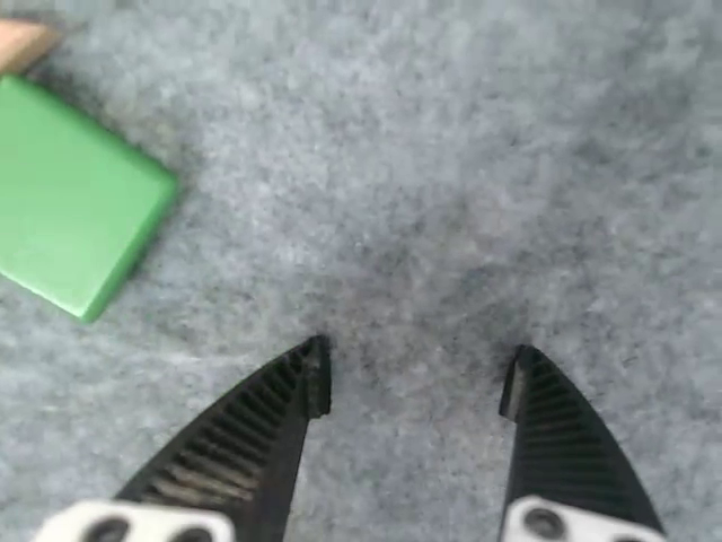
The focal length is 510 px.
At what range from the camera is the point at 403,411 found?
0.123 m

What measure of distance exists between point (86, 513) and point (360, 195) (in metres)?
0.073

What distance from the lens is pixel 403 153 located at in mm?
107

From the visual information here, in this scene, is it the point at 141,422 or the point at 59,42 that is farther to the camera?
the point at 141,422

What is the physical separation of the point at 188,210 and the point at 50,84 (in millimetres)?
35

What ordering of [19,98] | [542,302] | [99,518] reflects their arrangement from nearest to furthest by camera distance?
1. [99,518]
2. [19,98]
3. [542,302]

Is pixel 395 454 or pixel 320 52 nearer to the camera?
pixel 320 52

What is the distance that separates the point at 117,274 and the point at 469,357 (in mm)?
78

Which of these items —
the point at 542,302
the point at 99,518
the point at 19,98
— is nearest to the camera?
the point at 99,518

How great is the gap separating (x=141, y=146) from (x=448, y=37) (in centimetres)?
6.5

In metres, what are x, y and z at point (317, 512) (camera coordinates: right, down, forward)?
(-0.014, 0.061, 0.130)

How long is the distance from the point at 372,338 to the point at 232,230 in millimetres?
40

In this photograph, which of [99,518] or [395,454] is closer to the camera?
[99,518]

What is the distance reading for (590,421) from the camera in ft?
0.309

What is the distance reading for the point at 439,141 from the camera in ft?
0.349

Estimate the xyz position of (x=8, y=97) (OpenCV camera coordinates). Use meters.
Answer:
(-0.066, -0.031, 0.091)

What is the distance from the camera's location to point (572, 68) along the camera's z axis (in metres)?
0.103

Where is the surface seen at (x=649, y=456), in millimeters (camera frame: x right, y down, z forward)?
(70, 47, 130)

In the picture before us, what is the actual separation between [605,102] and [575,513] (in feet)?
0.257

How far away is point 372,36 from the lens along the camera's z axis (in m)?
0.100

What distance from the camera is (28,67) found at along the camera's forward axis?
0.324 feet

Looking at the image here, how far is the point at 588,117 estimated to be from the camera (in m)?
0.106

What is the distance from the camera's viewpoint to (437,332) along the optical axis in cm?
11.8
